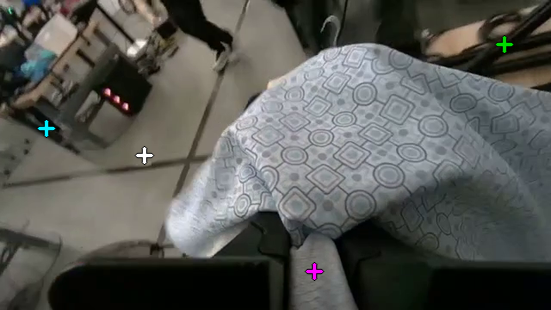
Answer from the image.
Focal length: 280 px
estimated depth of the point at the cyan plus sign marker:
2.95 meters
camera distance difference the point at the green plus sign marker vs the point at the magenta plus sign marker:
0.52 meters
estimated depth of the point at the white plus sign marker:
2.68 meters
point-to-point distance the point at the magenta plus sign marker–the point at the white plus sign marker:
2.93 meters
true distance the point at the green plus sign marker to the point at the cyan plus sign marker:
3.80 meters
